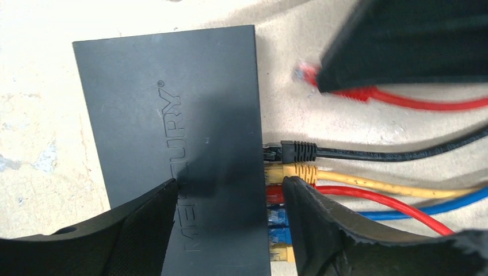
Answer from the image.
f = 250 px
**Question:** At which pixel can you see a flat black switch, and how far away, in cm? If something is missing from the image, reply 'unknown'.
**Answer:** (172, 115), 14.2 cm

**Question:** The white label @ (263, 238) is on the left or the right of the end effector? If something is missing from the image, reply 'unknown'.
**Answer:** unknown

